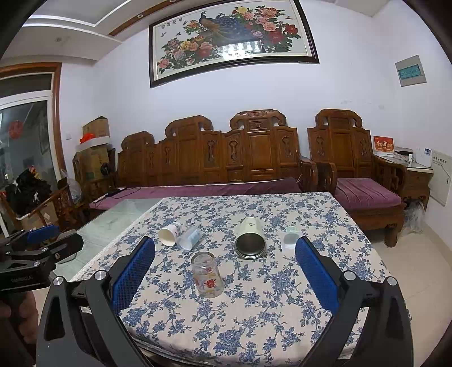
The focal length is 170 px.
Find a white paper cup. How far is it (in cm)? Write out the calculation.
Pixel: (170, 232)
Edge pixels: (162, 227), (177, 237)
Span in pixels = √((177 − 162)² + (237 − 227)²) = 18 px
Physical span ≈ 6.0 cm
Distance = focal length × physical span ÷ span in pixels = 170 × 6.0 ÷ 18 = 56.7 cm
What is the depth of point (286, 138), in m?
1.46
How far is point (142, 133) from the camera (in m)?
1.81
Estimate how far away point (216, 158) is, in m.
1.64
